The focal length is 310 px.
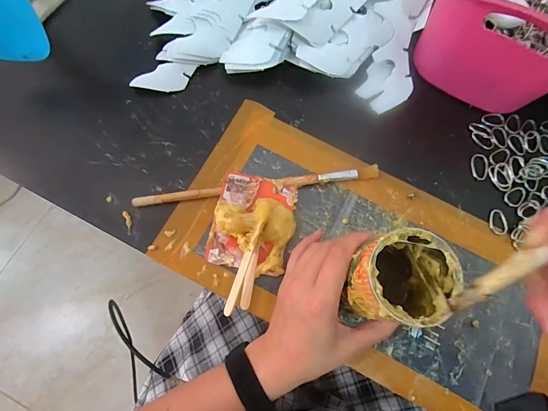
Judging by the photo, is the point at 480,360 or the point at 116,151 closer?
the point at 480,360

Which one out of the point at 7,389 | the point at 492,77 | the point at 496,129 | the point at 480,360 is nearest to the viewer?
the point at 480,360

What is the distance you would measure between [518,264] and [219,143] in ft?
0.986

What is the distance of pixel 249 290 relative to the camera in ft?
1.021

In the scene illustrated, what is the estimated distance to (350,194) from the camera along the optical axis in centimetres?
35.6

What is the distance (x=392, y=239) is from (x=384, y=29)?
31.0 cm

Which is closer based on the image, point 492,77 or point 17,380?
point 492,77

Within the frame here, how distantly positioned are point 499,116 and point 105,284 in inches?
43.52

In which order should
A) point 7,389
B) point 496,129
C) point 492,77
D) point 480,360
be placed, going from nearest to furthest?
1. point 480,360
2. point 492,77
3. point 496,129
4. point 7,389

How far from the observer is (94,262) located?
40.27 inches

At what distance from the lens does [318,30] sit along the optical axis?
373 millimetres

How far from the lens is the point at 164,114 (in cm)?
37.8

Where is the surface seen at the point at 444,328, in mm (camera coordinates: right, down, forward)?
(172, 124, 316)

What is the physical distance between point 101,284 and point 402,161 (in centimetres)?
101.2

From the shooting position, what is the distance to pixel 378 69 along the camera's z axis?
0.399 metres

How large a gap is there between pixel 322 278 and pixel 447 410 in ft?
0.622

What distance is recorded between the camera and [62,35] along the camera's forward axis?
16.86 inches

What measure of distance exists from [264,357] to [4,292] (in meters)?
1.151

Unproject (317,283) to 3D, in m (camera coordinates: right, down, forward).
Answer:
(0.035, 0.063, 0.251)

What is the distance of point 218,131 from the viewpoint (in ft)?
1.227

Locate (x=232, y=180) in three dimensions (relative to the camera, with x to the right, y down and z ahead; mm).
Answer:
(-46, -28, 340)

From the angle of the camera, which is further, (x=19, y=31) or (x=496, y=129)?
(x=496, y=129)

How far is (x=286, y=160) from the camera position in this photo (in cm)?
36.6
